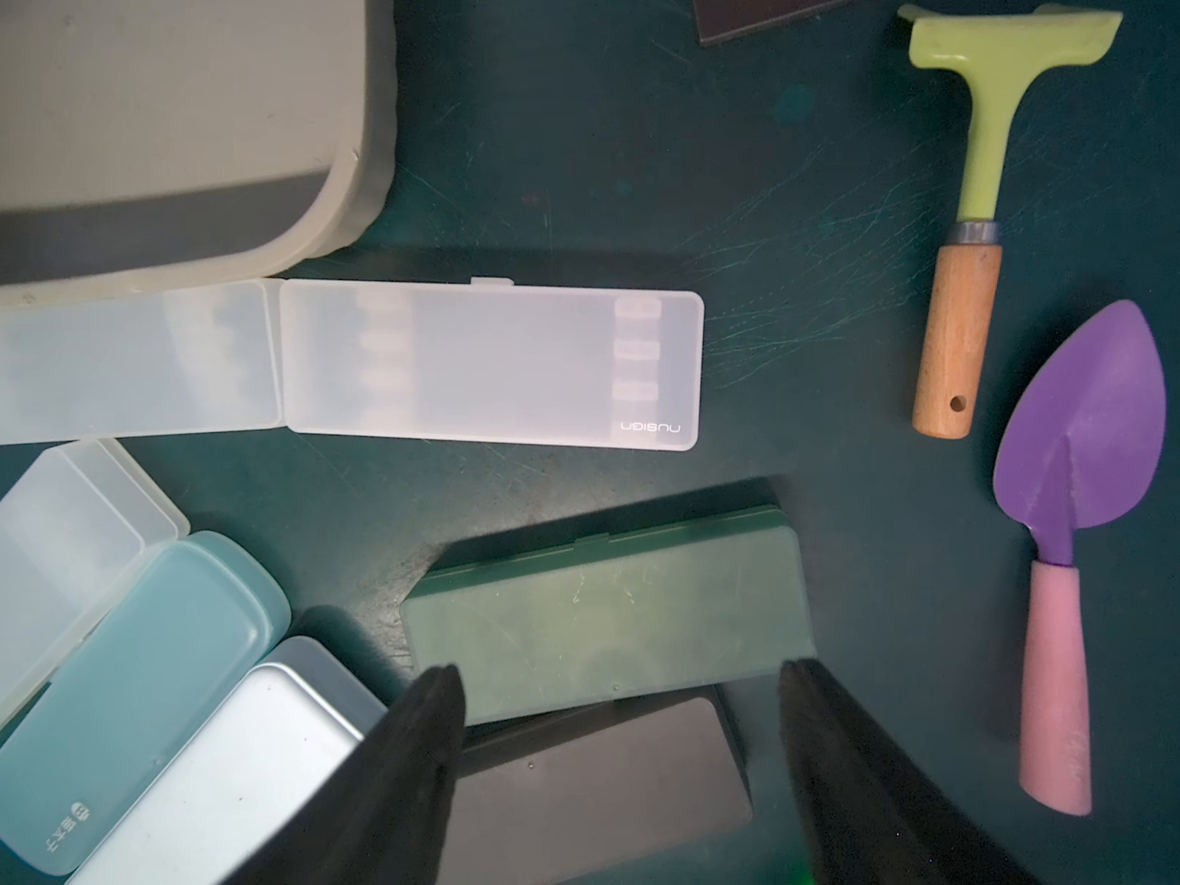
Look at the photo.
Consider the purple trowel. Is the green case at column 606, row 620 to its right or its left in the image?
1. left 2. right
1
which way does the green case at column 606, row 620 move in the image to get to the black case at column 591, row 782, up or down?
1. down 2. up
1
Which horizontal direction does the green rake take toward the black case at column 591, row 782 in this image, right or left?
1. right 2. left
2
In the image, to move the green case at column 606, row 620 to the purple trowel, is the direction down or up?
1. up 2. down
1
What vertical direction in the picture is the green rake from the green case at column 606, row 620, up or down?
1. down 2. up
2
